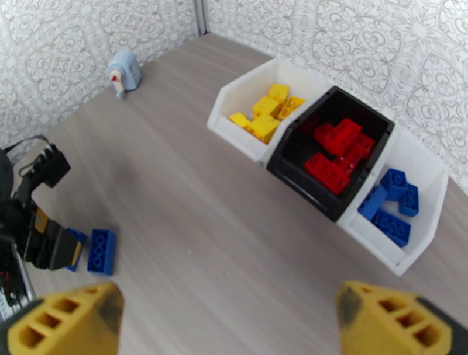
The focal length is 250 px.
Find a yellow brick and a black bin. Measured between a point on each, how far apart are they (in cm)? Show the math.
Yellow brick: at (265, 106), depth ≈ 39.2 cm
Black bin: at (337, 105), depth ≈ 35.9 cm
Gap across the image ≈ 11.6 cm
Depth gap = 39.2 − 35.9 = 3.3 cm
Total distance = √(gap across the image² + depth gap²) = √(11.6² + 3.3²) = 12.1 cm
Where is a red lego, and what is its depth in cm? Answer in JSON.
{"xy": [317, 167], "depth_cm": 33.4}
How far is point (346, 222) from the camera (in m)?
0.27
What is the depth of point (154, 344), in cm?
23.6
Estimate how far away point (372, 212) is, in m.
0.28
